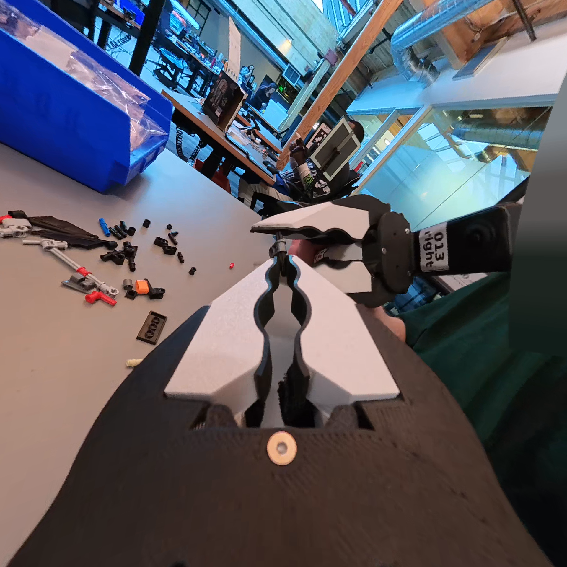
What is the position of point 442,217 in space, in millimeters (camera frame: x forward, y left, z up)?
(3644, -2441, 1016)

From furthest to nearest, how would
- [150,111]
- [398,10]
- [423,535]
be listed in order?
1. [398,10]
2. [150,111]
3. [423,535]

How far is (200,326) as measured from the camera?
0.084 m

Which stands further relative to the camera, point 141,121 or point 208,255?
point 141,121

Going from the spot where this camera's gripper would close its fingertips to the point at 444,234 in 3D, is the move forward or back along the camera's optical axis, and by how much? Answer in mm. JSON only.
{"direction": "forward", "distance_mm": 43}

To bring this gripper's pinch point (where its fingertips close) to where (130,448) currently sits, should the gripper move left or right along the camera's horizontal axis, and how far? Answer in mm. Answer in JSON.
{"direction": "left", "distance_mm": 34}

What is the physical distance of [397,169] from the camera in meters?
3.875

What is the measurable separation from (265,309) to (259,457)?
2.30 inches

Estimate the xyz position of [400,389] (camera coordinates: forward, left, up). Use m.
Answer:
(0.064, -0.032, -0.029)

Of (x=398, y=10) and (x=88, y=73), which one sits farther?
(x=398, y=10)

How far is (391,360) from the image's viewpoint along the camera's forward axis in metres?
0.072

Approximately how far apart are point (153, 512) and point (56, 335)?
18.0 centimetres

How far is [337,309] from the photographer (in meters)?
0.092

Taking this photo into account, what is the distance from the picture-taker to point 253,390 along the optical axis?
0.232 feet

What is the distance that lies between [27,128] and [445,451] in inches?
15.55

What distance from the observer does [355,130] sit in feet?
5.450

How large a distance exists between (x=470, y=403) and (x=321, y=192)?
1.736 metres

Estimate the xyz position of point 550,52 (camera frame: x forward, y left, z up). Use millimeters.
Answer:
(2136, -2396, 2075)

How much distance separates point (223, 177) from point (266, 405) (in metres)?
2.264

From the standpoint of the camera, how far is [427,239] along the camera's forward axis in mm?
213

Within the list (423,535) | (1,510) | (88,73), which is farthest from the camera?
(88,73)

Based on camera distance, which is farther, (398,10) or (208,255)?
(398,10)

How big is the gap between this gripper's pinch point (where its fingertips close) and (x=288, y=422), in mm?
163

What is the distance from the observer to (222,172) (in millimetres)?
2350

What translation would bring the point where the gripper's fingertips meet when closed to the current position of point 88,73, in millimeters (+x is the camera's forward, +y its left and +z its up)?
(187, 277, 282)

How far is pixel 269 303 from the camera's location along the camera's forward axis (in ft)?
0.338

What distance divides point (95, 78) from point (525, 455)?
0.641m
